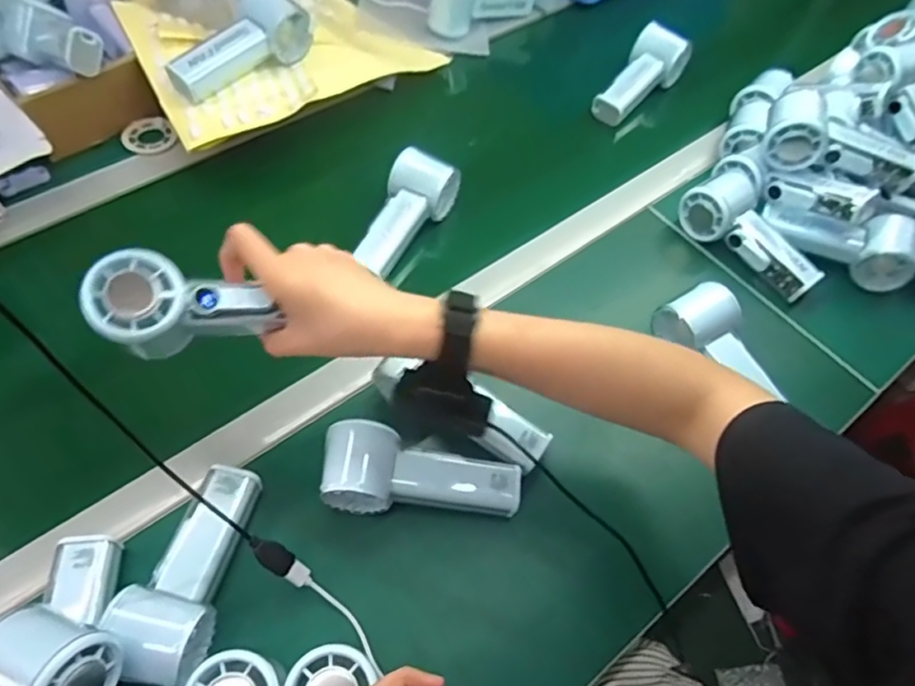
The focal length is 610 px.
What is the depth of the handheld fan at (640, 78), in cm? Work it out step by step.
Endpoints: (674, 32), (608, 126)
Physical size ≈ 14.0 cm
Size in the image = √((674 - 608)² + (126 - 32)²) = 115 px
Depth = focal length · physical size / size in the image = 610 · 14.0 / 115 = 74.3 cm
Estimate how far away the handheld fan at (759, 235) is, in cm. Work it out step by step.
Endpoints: (699, 183), (793, 302)
Physical size ≈ 15.4 cm
Size in the image = √((793 - 699)² + (302 - 183)²) = 152 px
Depth = focal length · physical size / size in the image = 610 · 15.4 / 152 = 61.8 cm
